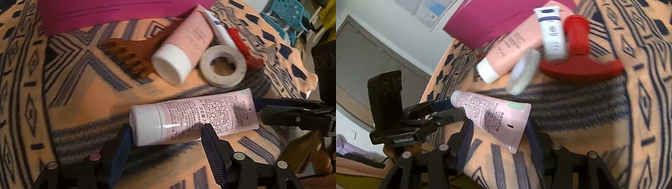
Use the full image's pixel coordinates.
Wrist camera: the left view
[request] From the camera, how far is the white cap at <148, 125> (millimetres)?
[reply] 108
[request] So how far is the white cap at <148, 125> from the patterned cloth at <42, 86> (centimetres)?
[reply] 12.1
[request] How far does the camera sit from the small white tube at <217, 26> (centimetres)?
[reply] 20.9
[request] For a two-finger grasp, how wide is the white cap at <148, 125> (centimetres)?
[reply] 2.2
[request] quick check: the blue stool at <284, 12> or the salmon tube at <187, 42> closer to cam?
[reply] salmon tube
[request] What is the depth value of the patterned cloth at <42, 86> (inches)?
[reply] 4.8
